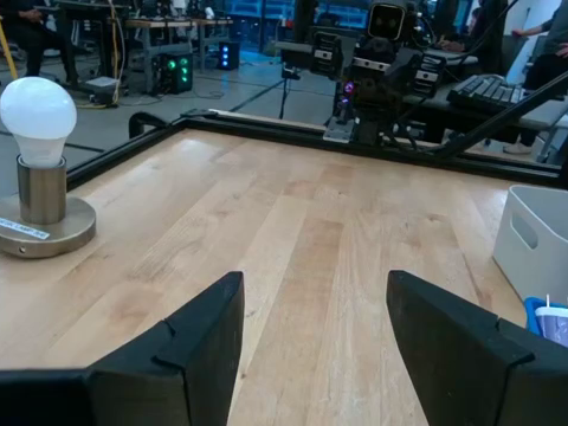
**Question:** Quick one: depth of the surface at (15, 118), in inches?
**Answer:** Looks like 12.5in.

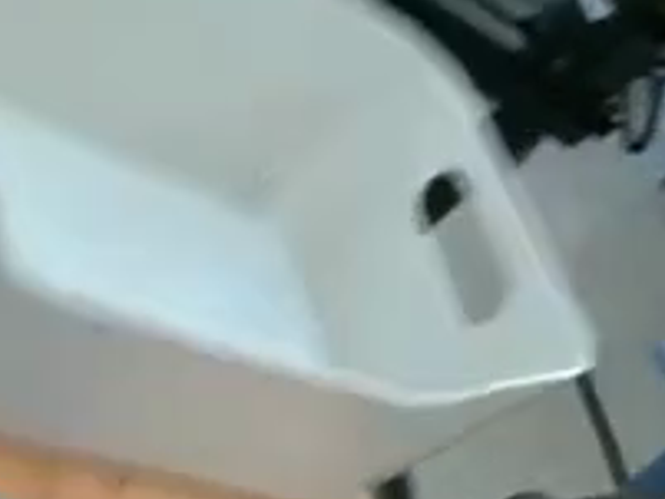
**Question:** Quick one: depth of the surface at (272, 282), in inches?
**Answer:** Looks like 14.4in.

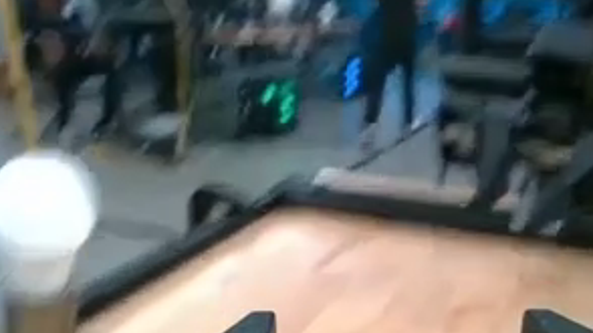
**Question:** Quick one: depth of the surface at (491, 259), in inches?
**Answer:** Looks like 25.8in.

